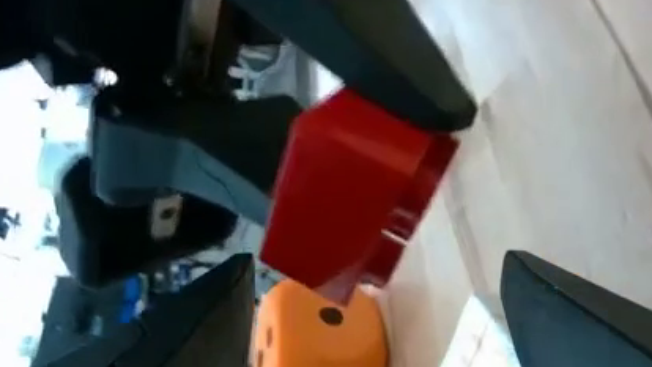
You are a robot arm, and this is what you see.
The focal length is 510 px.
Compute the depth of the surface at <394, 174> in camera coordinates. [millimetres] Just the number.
77
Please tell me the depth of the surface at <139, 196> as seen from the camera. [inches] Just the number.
5.4
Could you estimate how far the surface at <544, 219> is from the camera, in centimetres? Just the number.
22.9
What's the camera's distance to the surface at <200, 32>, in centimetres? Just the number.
13.9
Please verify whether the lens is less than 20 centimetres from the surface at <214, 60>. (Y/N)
Y.
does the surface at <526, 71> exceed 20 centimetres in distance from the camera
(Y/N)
Y.
